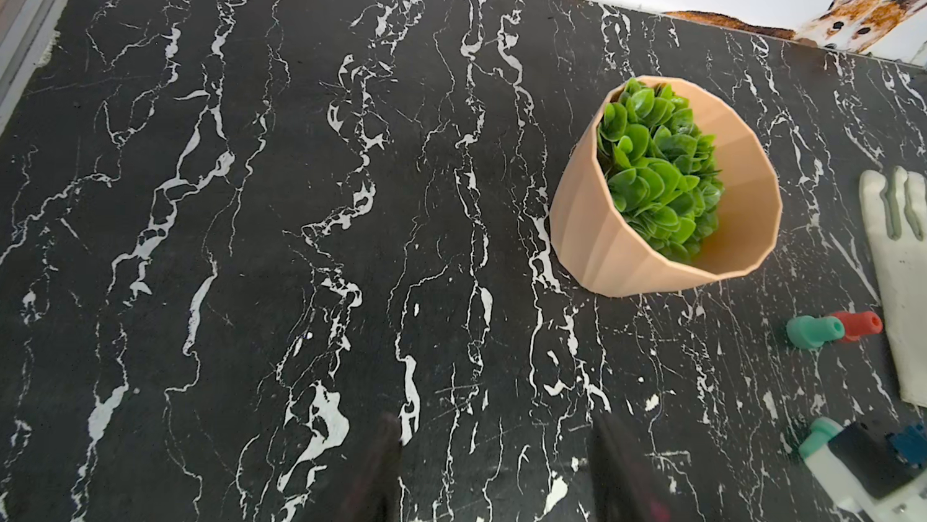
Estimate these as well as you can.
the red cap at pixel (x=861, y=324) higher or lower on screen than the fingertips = Higher.
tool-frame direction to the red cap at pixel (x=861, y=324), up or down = Down.
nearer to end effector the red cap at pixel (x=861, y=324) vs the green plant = The green plant.
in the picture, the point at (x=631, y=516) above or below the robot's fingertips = Below.
